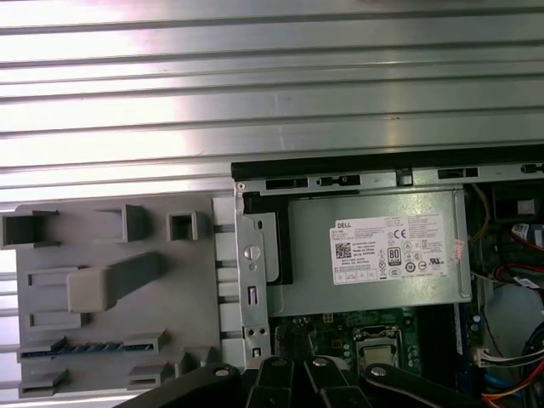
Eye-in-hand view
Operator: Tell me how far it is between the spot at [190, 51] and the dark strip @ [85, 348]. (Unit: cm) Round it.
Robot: 35 cm
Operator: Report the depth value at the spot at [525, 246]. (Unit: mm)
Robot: 319 mm
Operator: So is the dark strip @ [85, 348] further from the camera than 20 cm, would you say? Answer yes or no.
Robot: yes
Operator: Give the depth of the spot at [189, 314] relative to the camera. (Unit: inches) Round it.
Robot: 15 in
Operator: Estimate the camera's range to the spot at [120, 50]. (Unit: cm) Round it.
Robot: 38 cm
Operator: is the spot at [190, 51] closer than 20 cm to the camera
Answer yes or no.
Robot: no
